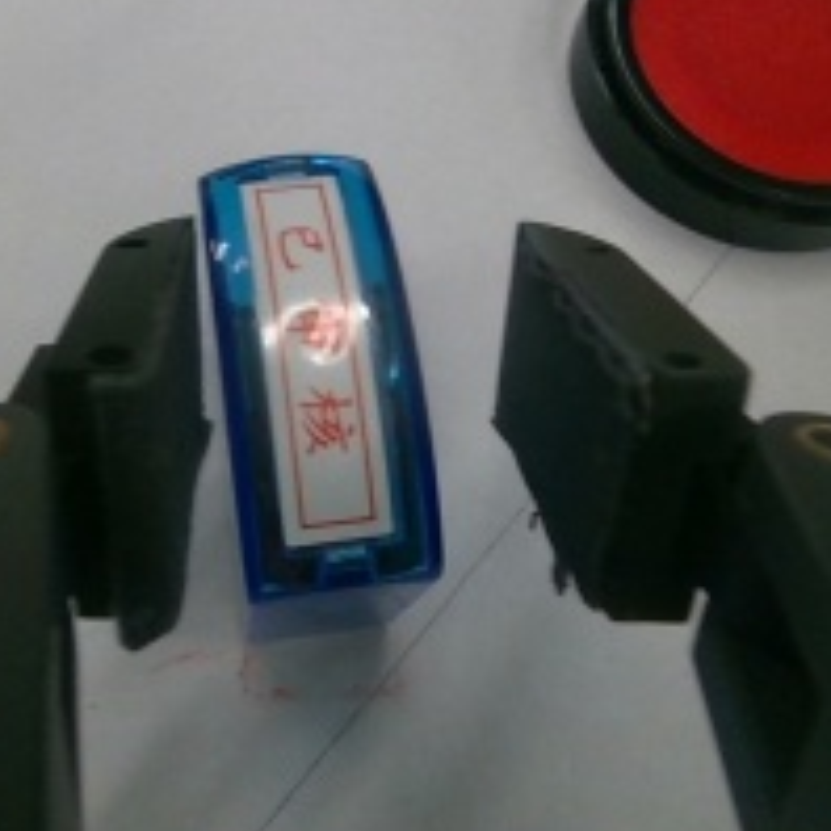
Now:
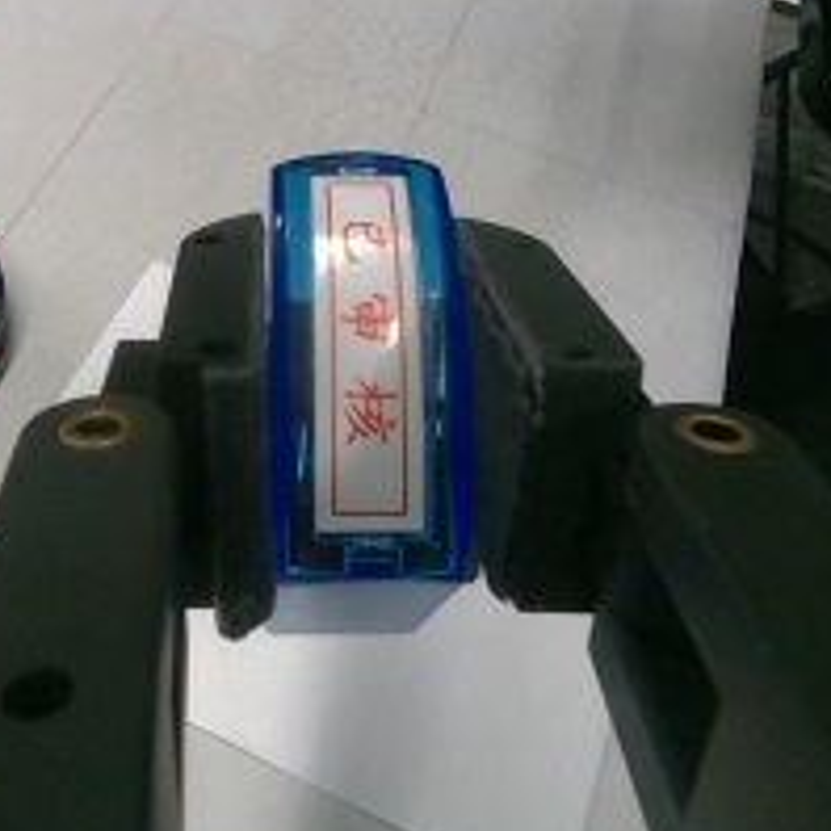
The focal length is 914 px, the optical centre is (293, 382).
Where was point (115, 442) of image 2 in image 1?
on the gripper
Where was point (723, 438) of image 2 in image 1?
on the gripper
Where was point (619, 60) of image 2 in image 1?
out of view
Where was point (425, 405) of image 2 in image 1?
moved
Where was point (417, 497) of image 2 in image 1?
moved
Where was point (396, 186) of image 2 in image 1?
moved
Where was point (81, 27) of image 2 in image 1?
out of view
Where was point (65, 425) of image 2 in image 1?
on the gripper
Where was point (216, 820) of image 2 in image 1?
out of view
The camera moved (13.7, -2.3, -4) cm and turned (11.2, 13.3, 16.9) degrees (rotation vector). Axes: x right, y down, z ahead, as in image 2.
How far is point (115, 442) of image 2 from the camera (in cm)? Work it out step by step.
In image 1: it moves with the camera, so can't triangulate
Depth ≈ 7.7 cm
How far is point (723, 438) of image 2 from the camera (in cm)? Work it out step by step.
In image 1: it moves with the camera, so can't triangulate
Depth ≈ 8.1 cm
